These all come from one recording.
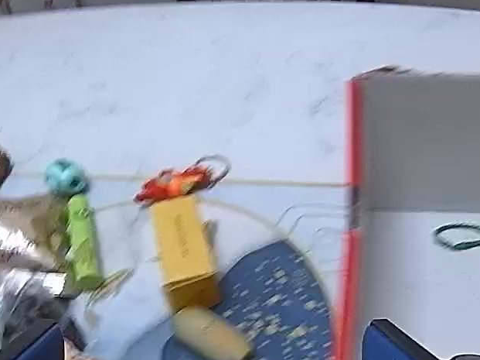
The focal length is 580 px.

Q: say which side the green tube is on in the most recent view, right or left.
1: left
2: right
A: 1
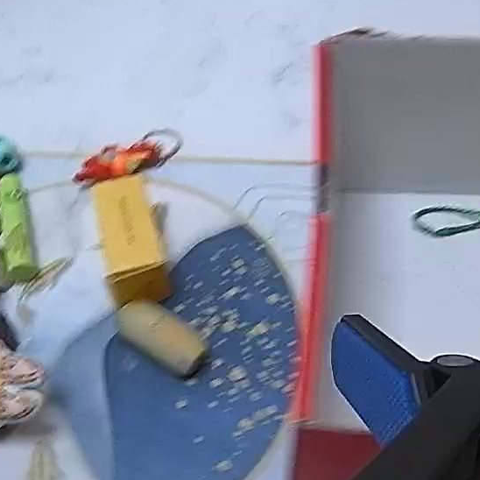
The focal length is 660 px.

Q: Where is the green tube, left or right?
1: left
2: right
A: 1
